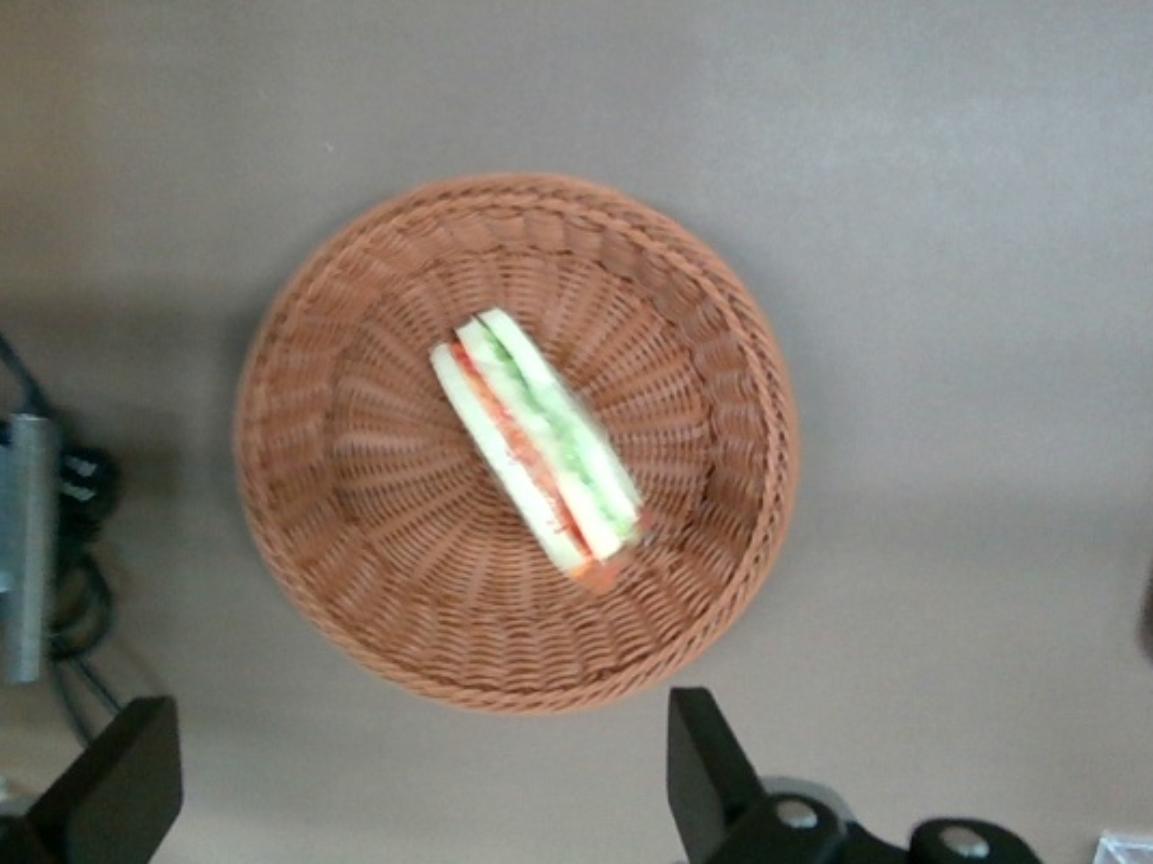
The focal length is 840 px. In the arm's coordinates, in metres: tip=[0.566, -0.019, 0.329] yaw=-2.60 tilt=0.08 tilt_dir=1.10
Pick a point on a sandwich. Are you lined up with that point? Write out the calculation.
Sandwich: at (535, 447)
Where the gripper would land: (539, 432)
Gap right in the picture ≈ -0.002 m
Gap up in the picture ≈ -0.006 m
Picture right, in the arm's axes = (cos(yaw), sin(yaw)) = (cos(-2.60), sin(-2.60)) = (-0.857, -0.516)
Picture up, in the arm's axes = (-sin(yaw), cos(yaw)) = (0.516, -0.857)
Move = gap right × picture right + gap up × picture up = -0.002 × (-0.857, -0.516) + (-0.006) × (0.516, -0.857) = (-0.001, 0.006) m
Target = tip + move = (0.566, -0.019) + (-0.001, 0.006) = (0.565, -0.013) m
Length of the move = √((-0.001)² + 0.006²) = 0.006 m
Lined up (within 0.02 m)? 0.006 < 0.02, so yes
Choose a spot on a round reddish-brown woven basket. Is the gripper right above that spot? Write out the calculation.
Round reddish-brown woven basket: at (337, 520)
Where the gripper would land: (539, 432)
Gap right in the picture ≈ -0.123 m
Gap up in the picture ≈ -0.068 m
Picture right, in the arm's axes = (cos(yaw), sin(yaw)) = (cos(-2.60), sin(-2.60)) = (-0.857, -0.516)
Picture up, in the arm's axes = (-sin(yaw), cos(yaw)) = (0.516, -0.857)
Move = gap right × picture right + gap up × picture up = -0.123 × (-0.857, -0.516) + (-0.068) × (0.516, -0.857) = (0.070, 0.122) m
Target = tip + move = (0.566, -0.019) + (0.070, 0.122) = (0.636, 0.103) m
Length of the move = √(0.070² + 0.122²) = 0.141 m
Lined up (within 0.02 m)? 0.141 ≥ 0.02, so no
